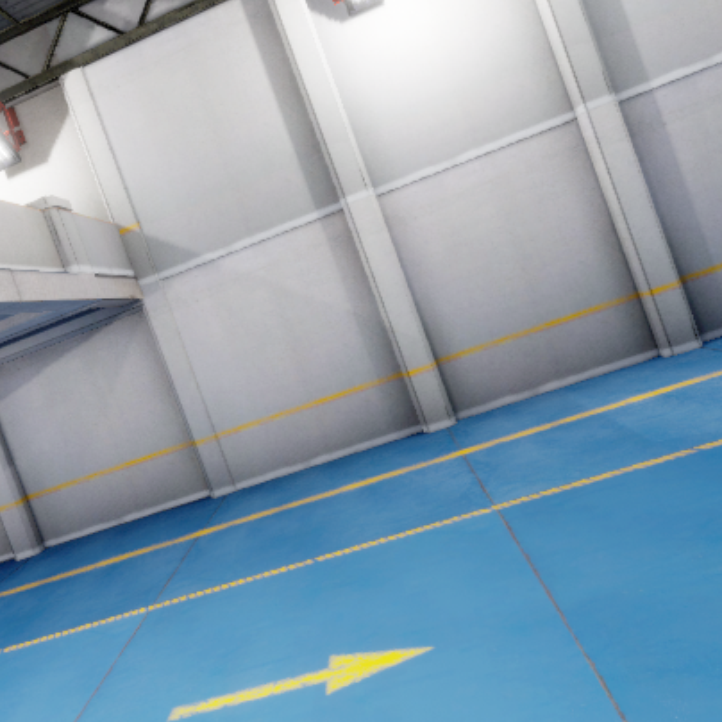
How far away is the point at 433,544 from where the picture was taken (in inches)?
233

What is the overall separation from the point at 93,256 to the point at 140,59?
3774 mm

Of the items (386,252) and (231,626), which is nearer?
(231,626)

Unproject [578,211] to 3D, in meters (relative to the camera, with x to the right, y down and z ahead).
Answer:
(3.38, -2.42, 9.59)

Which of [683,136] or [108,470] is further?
[108,470]

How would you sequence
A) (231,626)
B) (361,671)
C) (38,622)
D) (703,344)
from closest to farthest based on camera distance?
1. (361,671)
2. (231,626)
3. (38,622)
4. (703,344)

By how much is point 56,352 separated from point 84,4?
6.26 m

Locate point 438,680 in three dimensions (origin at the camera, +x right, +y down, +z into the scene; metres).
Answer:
(0.47, 2.09, 4.02)

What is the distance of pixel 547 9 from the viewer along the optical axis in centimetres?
901

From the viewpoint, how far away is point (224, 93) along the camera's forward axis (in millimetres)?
9311

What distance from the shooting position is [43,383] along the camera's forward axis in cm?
1013

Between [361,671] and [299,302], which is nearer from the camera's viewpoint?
[361,671]

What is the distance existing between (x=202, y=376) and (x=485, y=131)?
6.26 meters

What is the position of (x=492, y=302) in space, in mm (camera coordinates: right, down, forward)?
(2081, -989, 9770)

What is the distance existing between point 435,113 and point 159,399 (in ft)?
22.6

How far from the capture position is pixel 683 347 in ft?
31.6

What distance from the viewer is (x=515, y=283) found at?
9.73 metres

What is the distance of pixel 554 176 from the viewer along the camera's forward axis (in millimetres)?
9518

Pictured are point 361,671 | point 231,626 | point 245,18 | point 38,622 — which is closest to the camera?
point 361,671

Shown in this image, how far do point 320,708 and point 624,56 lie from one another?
9853 millimetres

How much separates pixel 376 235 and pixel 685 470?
5.44 m

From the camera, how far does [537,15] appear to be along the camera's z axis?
9.21 m

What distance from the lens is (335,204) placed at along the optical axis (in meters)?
9.55
